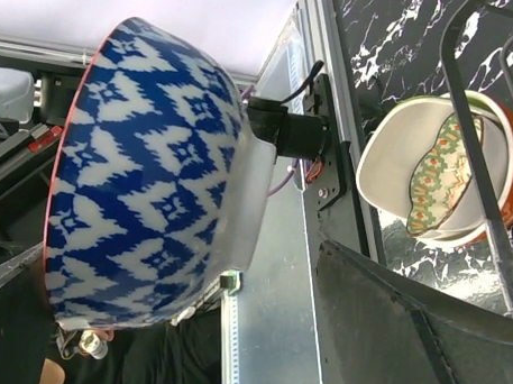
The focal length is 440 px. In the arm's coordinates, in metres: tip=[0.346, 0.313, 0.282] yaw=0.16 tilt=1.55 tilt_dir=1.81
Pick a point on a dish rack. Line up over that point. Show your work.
Dish rack: pixel (500, 246)
Spot straight below the gripper: (241, 248)
Gap right in the image ≈ -0.015 m (as if seen from straight overhead; perspective puts the point's pixel right of the landing spot)
Gap up in the image ≈ 0.025 m
Image right, in the arm's axes = (cos(yaw), sin(yaw)) = (cos(0.16), sin(0.16)) = (0.987, 0.159)
Image up, in the arm's axes = (-sin(yaw), cos(yaw)) = (-0.159, 0.987)
Move = gap right × image right + gap up × image up = -0.015 × (0.987, 0.159) + 0.025 × (-0.159, 0.987) = (-0.019, 0.022) m
New position = tip + move = (0.346, 0.313) + (-0.019, 0.022) = (0.327, 0.335) m
Distance to move = √((-0.019)² + 0.022²) = 0.029 m
Lined up before the move (within 0.02 m)? 0.029 ≥ 0.02, so no
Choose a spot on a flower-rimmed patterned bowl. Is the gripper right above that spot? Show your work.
Flower-rimmed patterned bowl: pixel (156, 207)
Spot straight below the gripper: (241, 248)
Gap right in the image ≈ 0.028 m (as if seen from straight overhead; perspective puts the point's pixel left of the landing spot)
Gap up in the image ≈ -0.007 m (as if seen from straight overhead; perspective puts the point's pixel above the landing spot)
Image right, in the arm's axes = (cos(yaw), sin(yaw)) = (cos(0.16), sin(0.16)) = (0.987, 0.159)
Image up, in the arm's axes = (-sin(yaw), cos(yaw)) = (-0.159, 0.987)
Move = gap right × image right + gap up × image up = 0.028 × (0.987, 0.159) + (-0.007) × (-0.159, 0.987) = (0.029, -0.002) m
New position = tip + move = (0.346, 0.313) + (0.029, -0.002) = (0.375, 0.311) m
Distance to move = √(0.029² + (-0.002)²) = 0.029 m
Lined up (within 0.02 m)? 0.029 ≥ 0.02, so no
